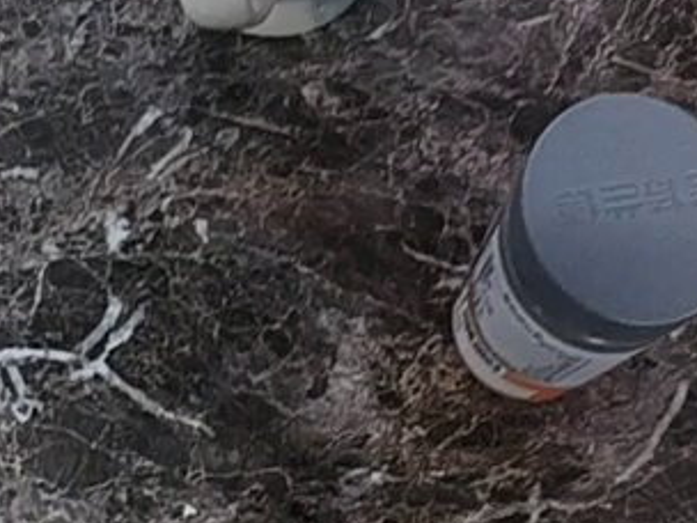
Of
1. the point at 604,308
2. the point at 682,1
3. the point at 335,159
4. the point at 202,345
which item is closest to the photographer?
the point at 604,308

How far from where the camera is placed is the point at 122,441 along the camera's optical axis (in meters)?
0.25

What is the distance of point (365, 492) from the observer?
0.24 meters

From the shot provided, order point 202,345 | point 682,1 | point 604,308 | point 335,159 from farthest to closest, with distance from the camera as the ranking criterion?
point 682,1 → point 335,159 → point 202,345 → point 604,308

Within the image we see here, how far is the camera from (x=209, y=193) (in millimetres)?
273

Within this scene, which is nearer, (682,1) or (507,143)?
(507,143)

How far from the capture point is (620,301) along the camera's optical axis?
0.15 metres

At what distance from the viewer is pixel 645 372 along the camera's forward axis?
25.6 cm

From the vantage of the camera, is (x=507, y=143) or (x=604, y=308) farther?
(x=507, y=143)

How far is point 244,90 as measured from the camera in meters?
0.29

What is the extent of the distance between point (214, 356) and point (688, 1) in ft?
0.79

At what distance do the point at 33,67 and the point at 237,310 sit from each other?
13.2 cm

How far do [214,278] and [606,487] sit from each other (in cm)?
15.0

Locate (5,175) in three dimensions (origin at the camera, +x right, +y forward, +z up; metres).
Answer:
(-0.129, 0.275, 0.032)

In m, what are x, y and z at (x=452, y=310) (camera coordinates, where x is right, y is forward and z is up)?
(0.035, 0.262, -0.016)

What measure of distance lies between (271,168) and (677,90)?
16.3cm

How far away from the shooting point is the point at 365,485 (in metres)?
0.24

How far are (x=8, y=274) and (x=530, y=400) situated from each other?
0.611ft

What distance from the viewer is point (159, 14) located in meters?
0.30

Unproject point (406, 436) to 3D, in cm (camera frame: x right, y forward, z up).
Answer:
(2.0, 25.0, -5.6)

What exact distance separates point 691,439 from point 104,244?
0.22 m

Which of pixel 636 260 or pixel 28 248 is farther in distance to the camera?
pixel 28 248

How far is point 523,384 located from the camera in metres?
0.22
